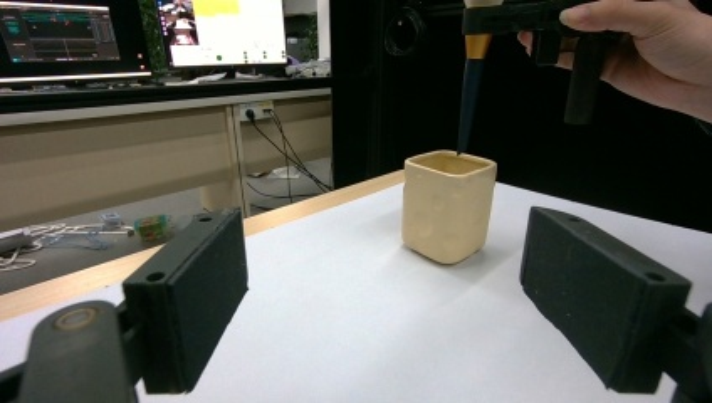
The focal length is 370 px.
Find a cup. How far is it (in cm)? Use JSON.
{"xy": [449, 188], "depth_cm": 37.3}
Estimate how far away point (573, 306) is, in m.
0.08
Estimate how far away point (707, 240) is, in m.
0.46
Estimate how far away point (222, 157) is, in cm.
164.0
